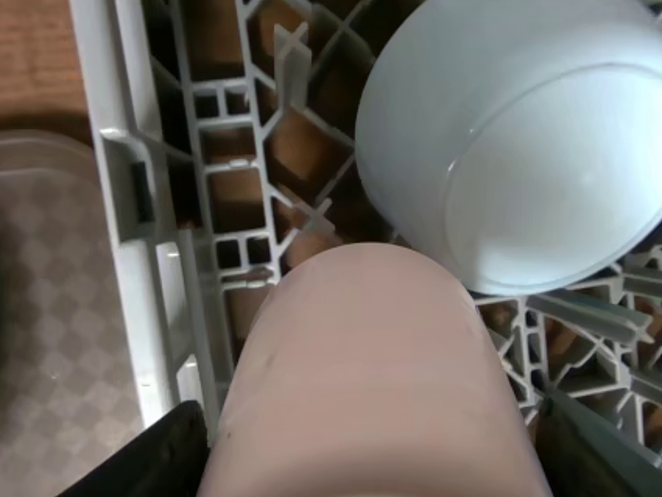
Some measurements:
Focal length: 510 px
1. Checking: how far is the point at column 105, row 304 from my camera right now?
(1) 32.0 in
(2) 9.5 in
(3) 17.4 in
2
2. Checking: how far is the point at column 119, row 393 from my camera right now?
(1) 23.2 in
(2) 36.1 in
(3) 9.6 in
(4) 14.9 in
3
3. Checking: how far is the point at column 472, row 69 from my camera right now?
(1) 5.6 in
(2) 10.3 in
1
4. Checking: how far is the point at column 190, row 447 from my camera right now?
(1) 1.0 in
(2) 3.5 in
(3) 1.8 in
2
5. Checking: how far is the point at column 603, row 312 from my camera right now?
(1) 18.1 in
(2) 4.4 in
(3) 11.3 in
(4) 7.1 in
4
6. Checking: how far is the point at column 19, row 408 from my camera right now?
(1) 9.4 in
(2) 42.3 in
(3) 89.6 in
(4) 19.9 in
1
